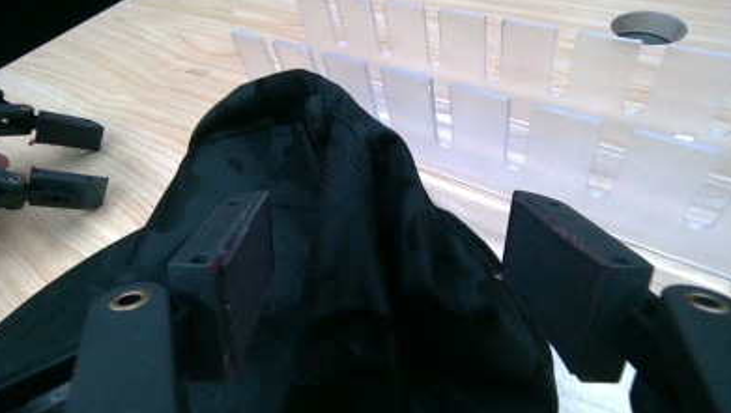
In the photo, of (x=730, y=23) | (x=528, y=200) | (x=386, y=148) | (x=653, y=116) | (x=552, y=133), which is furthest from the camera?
(x=730, y=23)

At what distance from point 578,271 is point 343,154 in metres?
0.067

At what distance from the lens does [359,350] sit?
0.110 metres

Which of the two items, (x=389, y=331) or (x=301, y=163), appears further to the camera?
(x=301, y=163)

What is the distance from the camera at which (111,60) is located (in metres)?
0.399

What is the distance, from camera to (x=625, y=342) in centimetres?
7.2

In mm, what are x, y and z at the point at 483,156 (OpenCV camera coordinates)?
(61, -26, 213)

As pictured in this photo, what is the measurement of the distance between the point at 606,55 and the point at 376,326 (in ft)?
0.620

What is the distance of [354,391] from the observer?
111mm

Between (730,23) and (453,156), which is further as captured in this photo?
(730,23)

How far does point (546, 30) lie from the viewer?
8.59 inches

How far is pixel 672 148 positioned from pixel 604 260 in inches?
4.56

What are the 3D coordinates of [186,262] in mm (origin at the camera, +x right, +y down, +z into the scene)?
(-31, 10, 70)

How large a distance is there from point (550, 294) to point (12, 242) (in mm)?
320

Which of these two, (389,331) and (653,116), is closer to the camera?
(389,331)

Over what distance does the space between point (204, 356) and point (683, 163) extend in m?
0.177

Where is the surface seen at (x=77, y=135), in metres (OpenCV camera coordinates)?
(-0.212, -0.052, 0.293)

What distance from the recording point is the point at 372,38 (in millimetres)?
287

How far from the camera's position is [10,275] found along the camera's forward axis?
241 mm

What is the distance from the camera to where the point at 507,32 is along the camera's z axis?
23.0 cm

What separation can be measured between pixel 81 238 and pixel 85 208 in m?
0.019

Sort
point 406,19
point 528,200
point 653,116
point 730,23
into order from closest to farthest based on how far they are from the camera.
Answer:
point 528,200, point 653,116, point 406,19, point 730,23

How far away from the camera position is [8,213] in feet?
0.902
